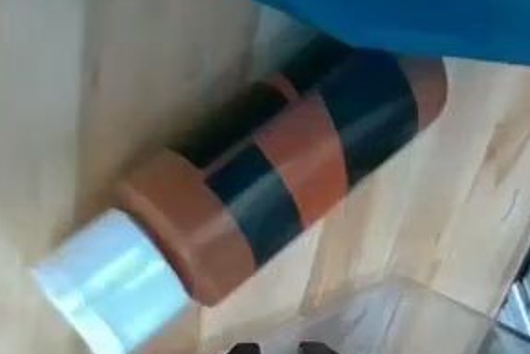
narrower than 2 inches, the white cap @ <109, 283>? Yes.
